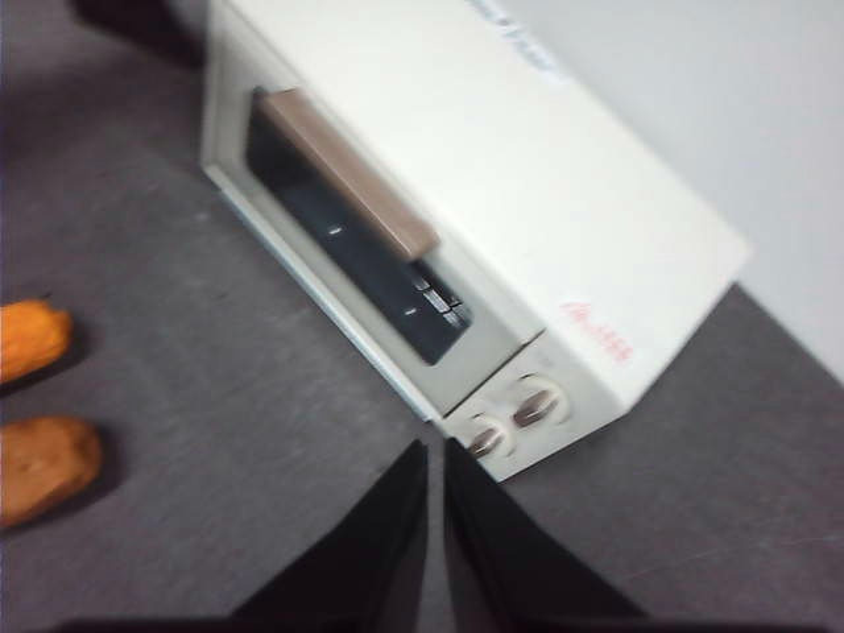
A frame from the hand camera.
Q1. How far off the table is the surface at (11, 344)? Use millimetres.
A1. 36

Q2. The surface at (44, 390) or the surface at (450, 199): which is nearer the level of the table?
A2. surface at (44, 390)

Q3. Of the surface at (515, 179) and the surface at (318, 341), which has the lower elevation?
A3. surface at (318, 341)

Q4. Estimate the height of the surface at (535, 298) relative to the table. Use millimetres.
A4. 204

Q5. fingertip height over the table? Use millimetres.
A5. 338

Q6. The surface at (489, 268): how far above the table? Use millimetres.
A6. 200

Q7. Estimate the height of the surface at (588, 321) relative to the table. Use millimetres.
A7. 204

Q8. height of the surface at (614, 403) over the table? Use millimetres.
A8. 199

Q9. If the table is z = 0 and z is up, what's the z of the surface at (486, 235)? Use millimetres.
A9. 203

